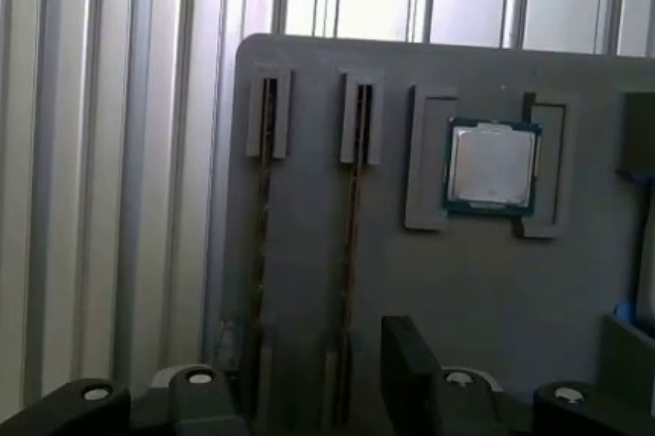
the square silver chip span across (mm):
36
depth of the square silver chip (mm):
234
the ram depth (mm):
248
